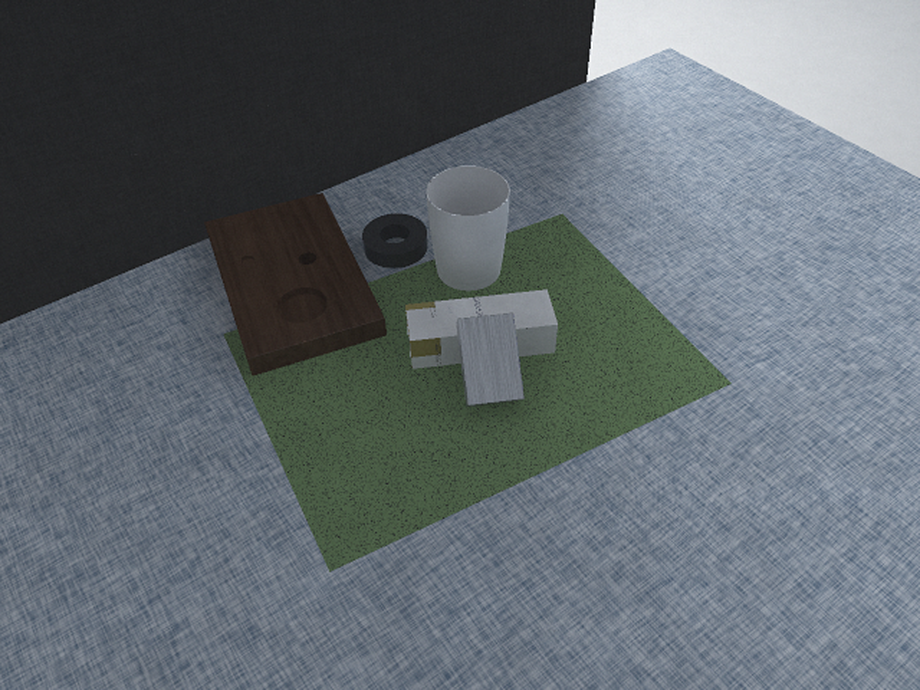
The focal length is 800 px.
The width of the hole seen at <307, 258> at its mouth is 1.9 cm.
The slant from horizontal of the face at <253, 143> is 90 degrees.
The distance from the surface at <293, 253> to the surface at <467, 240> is 19.1 cm.
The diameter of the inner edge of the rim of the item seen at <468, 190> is 7.8 cm.
